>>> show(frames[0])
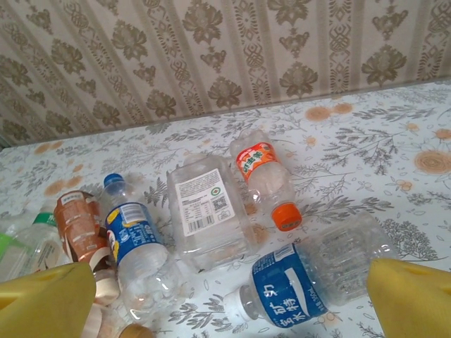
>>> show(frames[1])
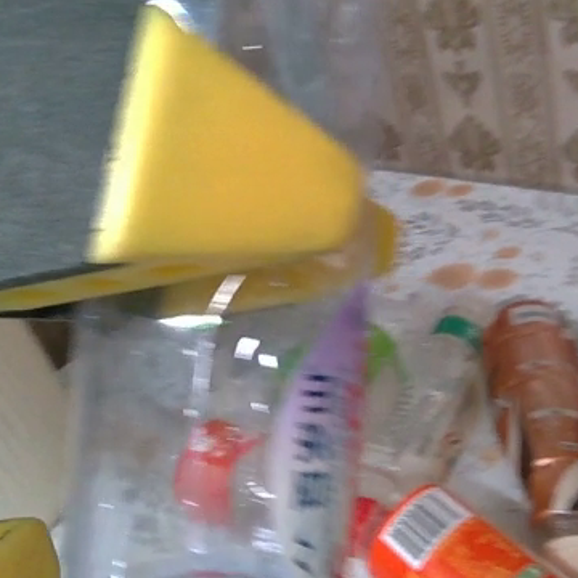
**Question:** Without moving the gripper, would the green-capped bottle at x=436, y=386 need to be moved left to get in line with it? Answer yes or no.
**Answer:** Yes.

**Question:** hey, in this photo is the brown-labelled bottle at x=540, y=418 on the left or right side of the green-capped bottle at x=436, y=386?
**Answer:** Right.

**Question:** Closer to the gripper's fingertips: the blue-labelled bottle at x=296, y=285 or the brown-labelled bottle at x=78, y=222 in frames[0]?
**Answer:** The blue-labelled bottle.

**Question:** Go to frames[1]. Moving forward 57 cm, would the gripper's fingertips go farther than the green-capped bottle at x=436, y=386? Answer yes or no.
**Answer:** Yes.

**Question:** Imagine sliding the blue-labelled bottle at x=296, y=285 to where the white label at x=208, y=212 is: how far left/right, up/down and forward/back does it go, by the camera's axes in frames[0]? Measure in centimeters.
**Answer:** Left 7.9 cm; up 4.7 cm; forward 8.9 cm.

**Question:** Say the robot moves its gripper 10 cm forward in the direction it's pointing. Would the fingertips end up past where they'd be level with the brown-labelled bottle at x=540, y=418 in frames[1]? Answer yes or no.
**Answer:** No.

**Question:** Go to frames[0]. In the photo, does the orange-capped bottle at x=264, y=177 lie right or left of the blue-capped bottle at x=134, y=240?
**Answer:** Right.

